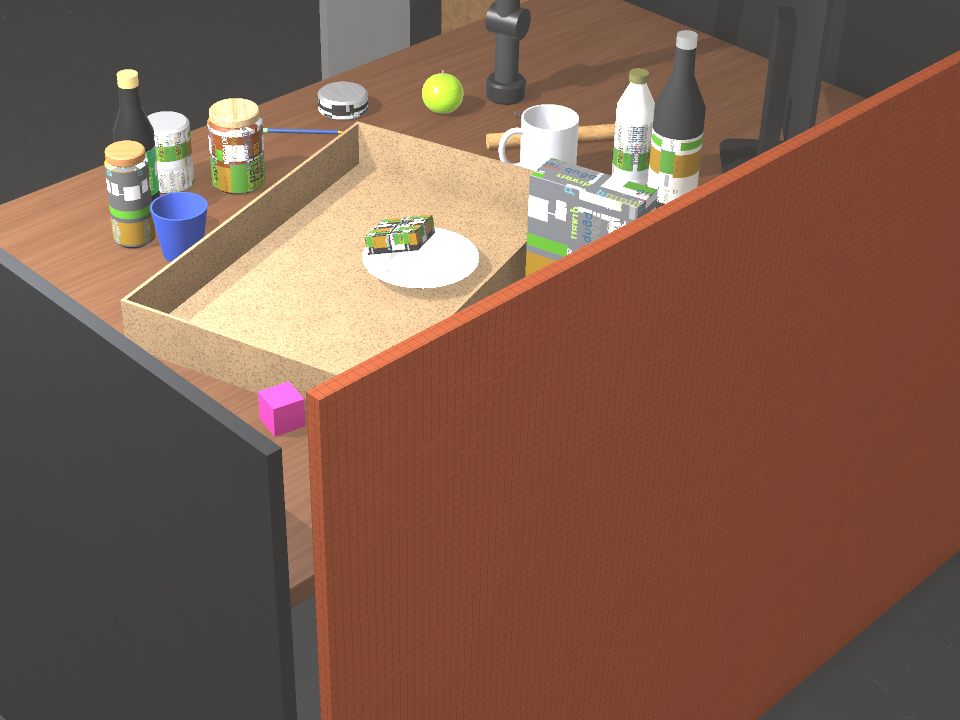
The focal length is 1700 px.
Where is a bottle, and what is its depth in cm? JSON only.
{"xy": [634, 130], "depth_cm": 264.1}
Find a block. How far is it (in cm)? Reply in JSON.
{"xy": [281, 409], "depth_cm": 214.0}
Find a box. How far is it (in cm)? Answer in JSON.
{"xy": [400, 234], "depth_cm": 241.7}
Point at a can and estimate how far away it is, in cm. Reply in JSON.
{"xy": [342, 101], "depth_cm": 284.8}
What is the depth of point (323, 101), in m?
2.856
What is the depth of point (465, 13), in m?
4.318
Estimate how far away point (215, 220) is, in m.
2.591
